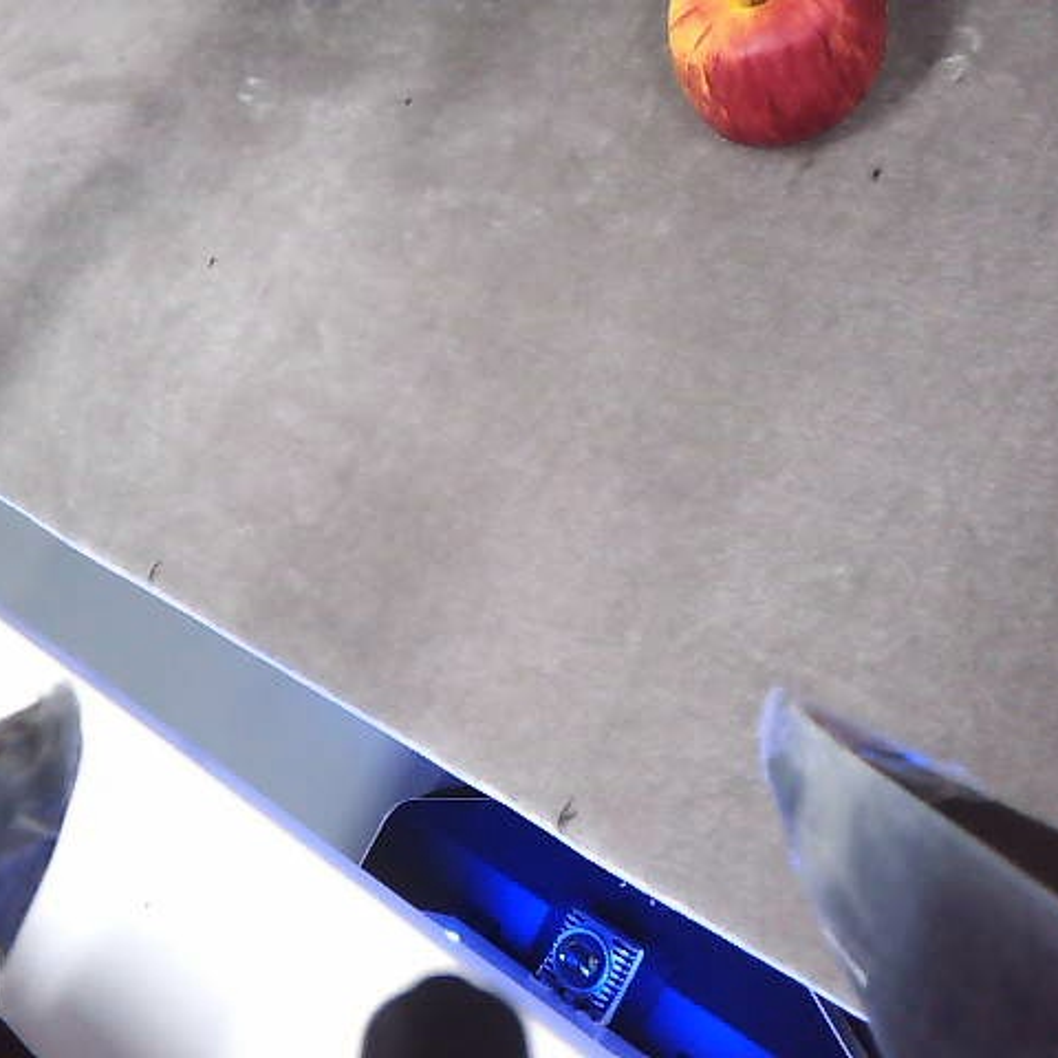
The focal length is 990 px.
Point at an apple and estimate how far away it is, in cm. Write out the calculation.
Location: (774, 65)
Edges: (675, 73), (878, 73)
Span in the image = 878 - 675 = 203 px
Physical span ≈ 6.7 cm
Distance = focal length · physical span / span in the image = 990 · 6.7 / 203 = 32.7 cm
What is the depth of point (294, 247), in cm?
46.9
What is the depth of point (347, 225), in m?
0.458
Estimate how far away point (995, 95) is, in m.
0.342
